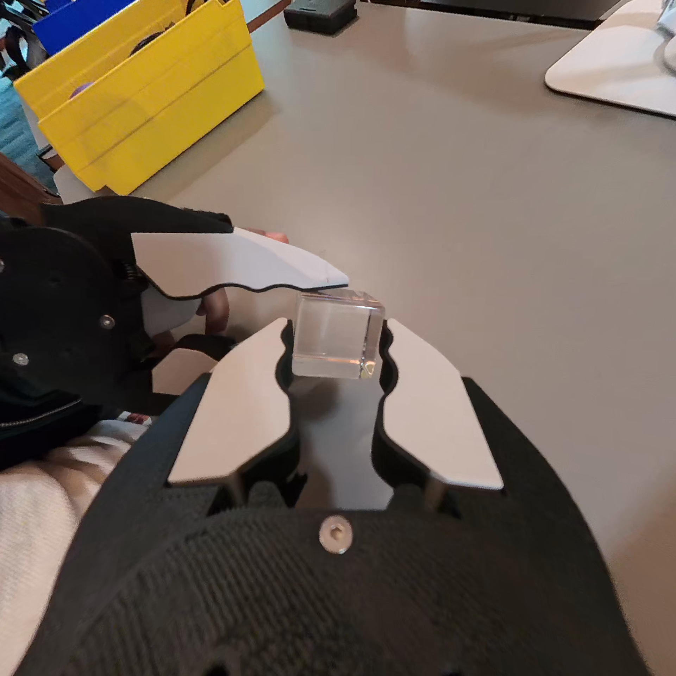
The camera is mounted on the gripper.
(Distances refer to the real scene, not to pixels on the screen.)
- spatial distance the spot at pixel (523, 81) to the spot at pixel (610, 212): 8 inches
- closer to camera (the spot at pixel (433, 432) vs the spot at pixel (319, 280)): the spot at pixel (433, 432)
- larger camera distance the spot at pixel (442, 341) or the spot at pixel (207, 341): the spot at pixel (442, 341)
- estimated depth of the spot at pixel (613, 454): 6 inches
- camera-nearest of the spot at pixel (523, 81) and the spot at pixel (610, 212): the spot at pixel (610, 212)
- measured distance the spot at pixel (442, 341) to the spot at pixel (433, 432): 5 inches
